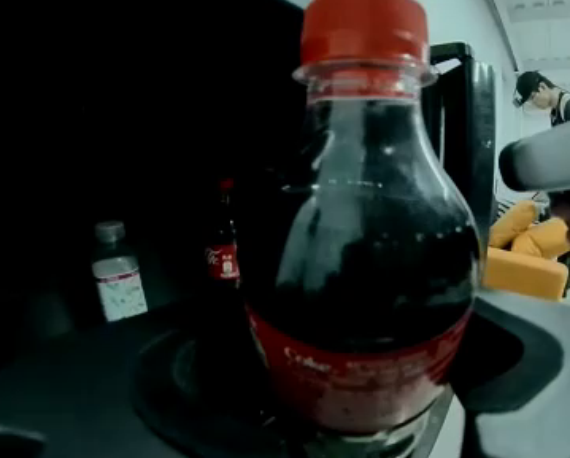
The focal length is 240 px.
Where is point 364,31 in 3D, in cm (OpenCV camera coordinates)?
(2.1, -6.1, 5.5)

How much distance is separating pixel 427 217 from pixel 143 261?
1.232 feet

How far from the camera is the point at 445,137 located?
0.193 meters

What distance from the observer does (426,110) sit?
187 millimetres

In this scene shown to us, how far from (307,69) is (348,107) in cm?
2.3

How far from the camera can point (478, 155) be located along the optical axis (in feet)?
0.553

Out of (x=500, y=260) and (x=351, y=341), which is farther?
(x=500, y=260)

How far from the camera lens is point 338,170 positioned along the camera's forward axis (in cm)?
7.1

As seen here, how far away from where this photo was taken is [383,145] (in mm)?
66

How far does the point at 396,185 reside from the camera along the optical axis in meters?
0.065

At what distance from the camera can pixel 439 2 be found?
0.783m

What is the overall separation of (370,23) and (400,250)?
71 millimetres

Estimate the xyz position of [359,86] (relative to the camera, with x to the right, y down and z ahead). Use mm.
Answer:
(22, -45, 64)

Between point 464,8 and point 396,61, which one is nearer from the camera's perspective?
point 396,61

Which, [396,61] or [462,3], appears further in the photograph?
[462,3]

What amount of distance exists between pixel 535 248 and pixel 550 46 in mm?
3552

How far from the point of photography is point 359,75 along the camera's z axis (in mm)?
62

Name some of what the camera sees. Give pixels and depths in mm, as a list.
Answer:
- cola bottle [364,277]: 64 mm
